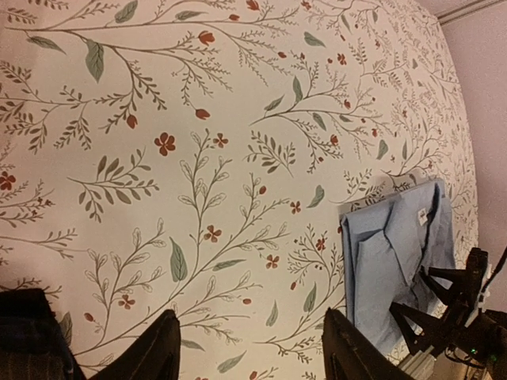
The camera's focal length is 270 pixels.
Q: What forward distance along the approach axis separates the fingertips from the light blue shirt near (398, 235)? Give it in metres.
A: 0.193 m
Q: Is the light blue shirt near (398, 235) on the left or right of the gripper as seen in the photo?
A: Right
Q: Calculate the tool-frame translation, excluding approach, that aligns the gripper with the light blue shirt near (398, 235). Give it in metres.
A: 0.191 m to the right, 0.105 m down
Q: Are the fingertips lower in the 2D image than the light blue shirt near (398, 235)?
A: Yes
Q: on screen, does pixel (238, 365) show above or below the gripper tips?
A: Below
